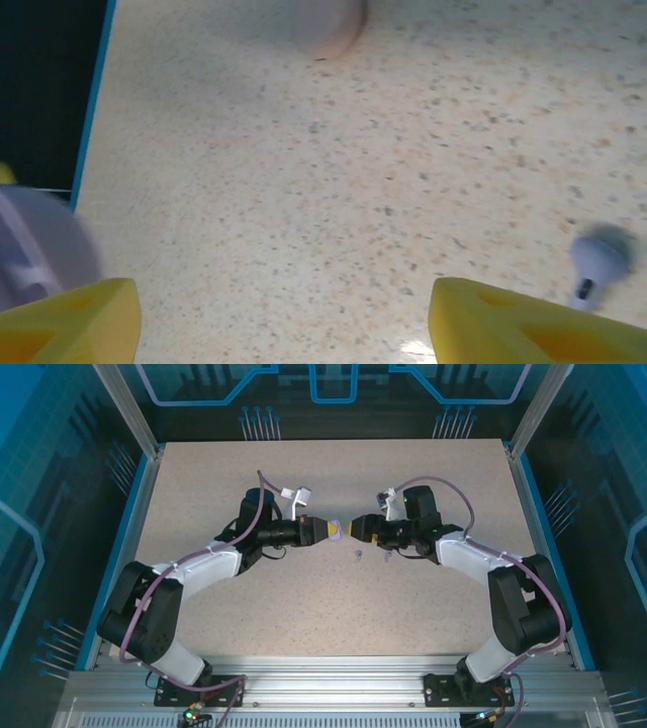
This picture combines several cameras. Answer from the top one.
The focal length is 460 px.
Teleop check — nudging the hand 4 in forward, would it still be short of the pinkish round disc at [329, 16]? Yep
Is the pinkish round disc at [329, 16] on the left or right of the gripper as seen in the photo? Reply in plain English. To grasp the pinkish round disc at [329, 16], the jaws have to slide right.
